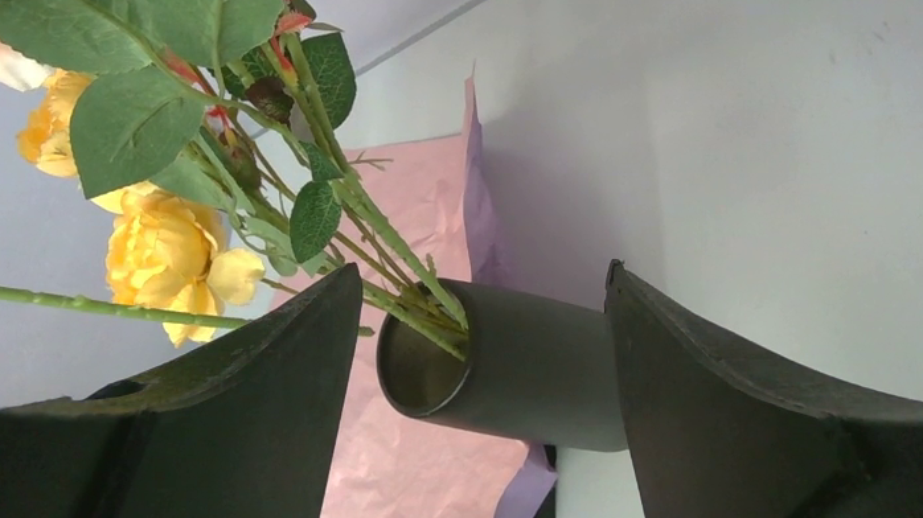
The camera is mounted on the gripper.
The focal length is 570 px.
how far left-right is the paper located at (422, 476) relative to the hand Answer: Left by 5.9 centimeters.
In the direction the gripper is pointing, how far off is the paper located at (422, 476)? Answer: Roughly 6.2 centimeters.
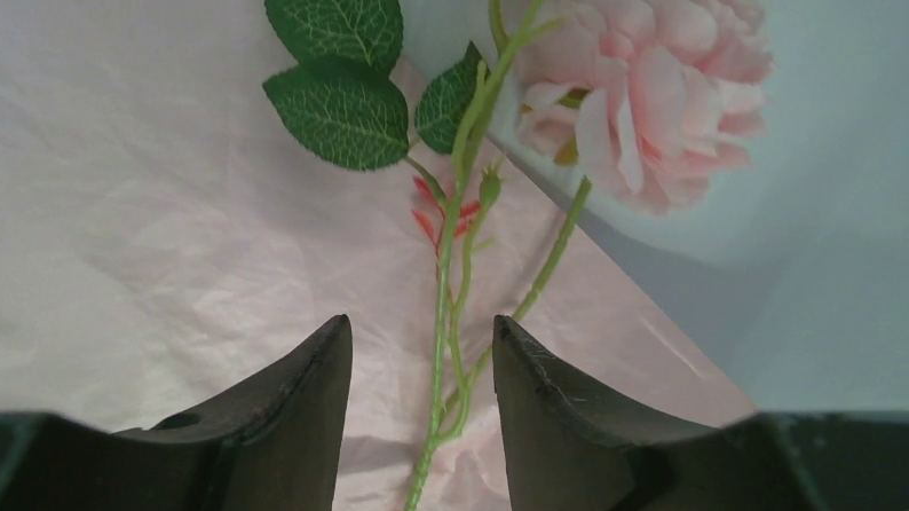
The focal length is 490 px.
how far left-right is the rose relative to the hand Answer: Right by 5.7 centimeters.
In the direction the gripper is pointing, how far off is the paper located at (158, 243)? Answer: Roughly 2.0 centimeters.
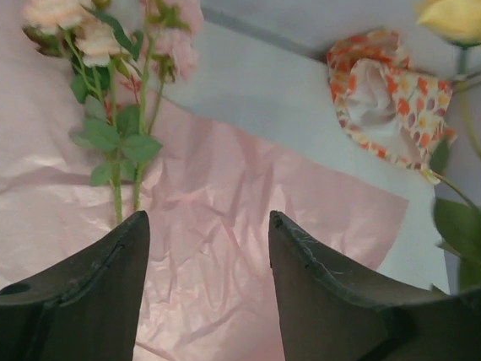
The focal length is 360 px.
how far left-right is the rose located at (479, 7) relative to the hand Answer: Right by 11.7 centimeters.
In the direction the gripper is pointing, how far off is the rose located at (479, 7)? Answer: Roughly 7.2 centimeters.
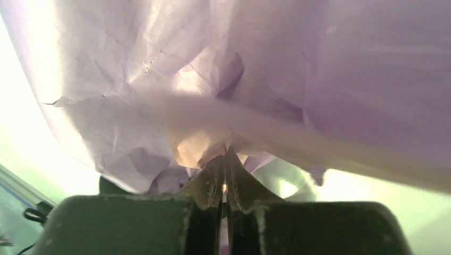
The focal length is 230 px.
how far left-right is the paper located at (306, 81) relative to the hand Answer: Right by 5.8 centimeters.
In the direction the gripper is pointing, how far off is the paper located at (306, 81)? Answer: Roughly 4.8 centimeters.
